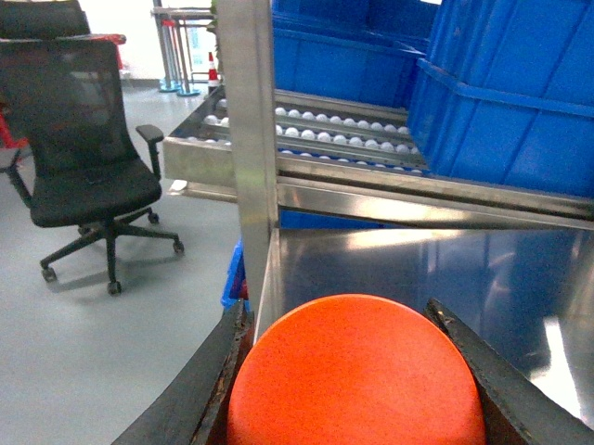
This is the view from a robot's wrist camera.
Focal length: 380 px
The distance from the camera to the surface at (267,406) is 65mm.
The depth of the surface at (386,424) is 61mm.
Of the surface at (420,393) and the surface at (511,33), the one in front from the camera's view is the surface at (420,393).
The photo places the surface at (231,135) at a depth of 546mm.
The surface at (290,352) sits 69mm from the camera.
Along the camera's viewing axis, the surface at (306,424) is 62mm out.
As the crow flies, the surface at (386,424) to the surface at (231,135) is 529mm.
